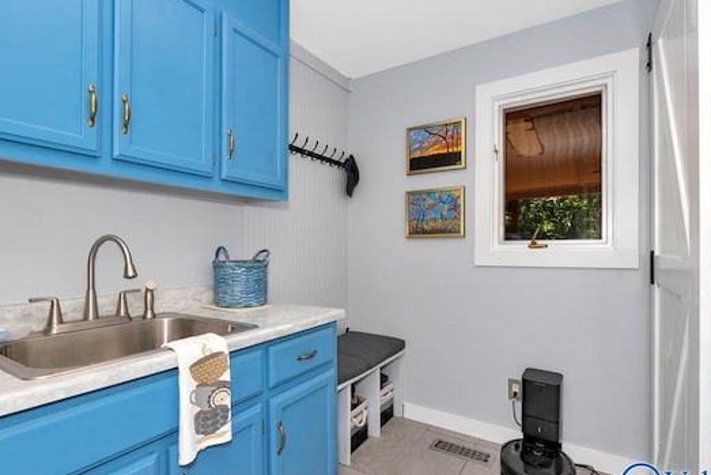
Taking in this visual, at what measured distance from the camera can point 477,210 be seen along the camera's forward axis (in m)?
2.42

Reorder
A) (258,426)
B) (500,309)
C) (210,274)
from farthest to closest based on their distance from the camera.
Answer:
(500,309)
(210,274)
(258,426)

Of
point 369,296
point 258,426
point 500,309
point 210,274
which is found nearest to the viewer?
point 258,426

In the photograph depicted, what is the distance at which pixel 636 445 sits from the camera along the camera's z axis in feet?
6.58

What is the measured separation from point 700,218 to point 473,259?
1425 millimetres

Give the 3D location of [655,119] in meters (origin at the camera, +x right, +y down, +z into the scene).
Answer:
(1.39, -0.55, 1.77)

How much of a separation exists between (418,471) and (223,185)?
1.79m

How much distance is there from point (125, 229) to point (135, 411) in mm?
874

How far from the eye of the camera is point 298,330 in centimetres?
149

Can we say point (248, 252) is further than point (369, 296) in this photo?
No

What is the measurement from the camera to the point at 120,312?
150cm

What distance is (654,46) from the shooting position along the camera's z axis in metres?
1.78

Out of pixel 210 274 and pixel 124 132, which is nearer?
pixel 124 132

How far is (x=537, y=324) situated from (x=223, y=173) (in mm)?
1932

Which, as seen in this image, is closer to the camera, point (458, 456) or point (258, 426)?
point (258, 426)

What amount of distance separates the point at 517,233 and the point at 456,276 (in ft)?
1.54

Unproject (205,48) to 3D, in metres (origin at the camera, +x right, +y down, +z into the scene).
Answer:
(-0.61, -0.77, 1.51)

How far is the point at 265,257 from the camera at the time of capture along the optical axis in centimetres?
208

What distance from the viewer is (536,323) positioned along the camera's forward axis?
7.41 ft

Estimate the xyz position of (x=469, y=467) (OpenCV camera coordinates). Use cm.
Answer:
(62, 125, 209)

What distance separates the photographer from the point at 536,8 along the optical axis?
211 cm

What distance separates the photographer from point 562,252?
2187mm

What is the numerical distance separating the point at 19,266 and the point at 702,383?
212 cm
